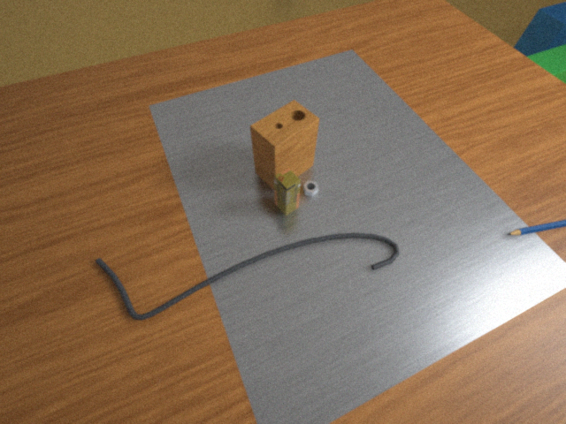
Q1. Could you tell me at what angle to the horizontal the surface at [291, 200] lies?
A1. About 90°.

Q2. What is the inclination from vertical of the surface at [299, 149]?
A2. About 0°.

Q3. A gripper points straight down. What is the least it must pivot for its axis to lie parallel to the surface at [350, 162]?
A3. About 90°.

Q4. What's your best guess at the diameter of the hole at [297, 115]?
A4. About 0.6 inches.

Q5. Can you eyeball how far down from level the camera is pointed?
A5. About 59°.

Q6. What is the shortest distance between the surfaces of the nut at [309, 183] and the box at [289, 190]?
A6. About 0.7 inches.

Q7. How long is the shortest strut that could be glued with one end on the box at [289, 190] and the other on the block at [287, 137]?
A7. About 0.5 inches.

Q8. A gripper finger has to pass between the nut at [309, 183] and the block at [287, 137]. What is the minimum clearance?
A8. About 0.7 inches.

